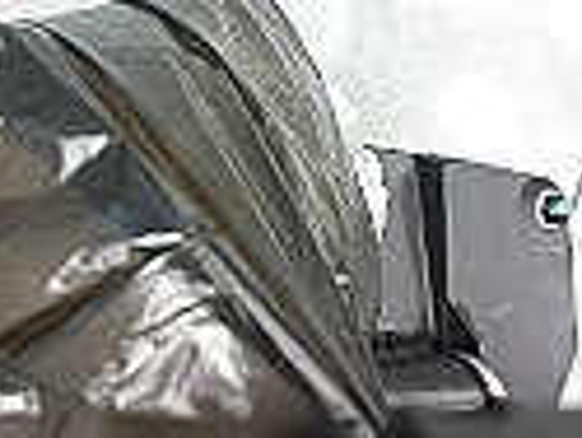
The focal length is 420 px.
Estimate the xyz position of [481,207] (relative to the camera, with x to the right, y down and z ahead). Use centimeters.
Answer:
(25.5, -1.6, 57.9)

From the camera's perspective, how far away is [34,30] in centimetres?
14.7

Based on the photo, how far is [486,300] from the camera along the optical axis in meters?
0.559

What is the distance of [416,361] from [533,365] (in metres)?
0.227

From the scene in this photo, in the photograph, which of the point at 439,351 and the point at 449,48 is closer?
the point at 439,351

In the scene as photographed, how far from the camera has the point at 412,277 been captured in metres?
0.561

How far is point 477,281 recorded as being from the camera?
557 millimetres

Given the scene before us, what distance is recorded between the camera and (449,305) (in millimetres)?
538

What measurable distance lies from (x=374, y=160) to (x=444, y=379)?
10.47 inches

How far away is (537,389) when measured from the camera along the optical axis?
1.885ft

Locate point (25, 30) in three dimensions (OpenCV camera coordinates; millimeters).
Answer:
(-92, -66, 142)

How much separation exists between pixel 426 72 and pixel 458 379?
679 millimetres

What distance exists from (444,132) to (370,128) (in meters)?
0.175

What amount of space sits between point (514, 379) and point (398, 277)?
0.657 feet

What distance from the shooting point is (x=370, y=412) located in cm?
11.7

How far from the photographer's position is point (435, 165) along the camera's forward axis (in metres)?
0.570

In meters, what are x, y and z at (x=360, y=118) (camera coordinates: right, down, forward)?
(0.142, -0.205, 0.874)

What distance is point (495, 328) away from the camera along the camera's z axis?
0.560 m

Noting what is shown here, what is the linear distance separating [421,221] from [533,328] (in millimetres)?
210

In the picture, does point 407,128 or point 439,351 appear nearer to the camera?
point 439,351

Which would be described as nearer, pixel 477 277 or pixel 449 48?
pixel 477 277
